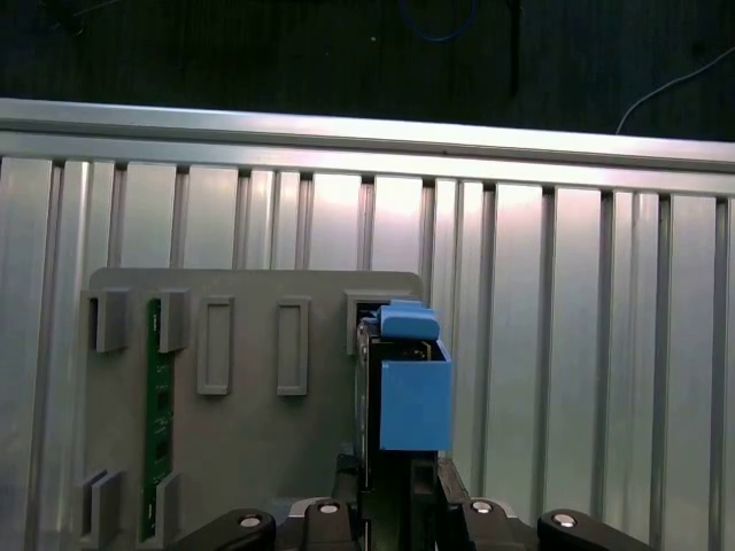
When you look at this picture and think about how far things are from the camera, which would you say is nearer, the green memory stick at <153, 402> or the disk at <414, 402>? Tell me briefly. I'd say the disk.
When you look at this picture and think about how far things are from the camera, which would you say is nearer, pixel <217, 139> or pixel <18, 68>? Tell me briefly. I'd say pixel <217, 139>.
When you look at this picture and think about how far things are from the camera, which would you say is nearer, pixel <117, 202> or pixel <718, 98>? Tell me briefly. I'd say pixel <117, 202>.
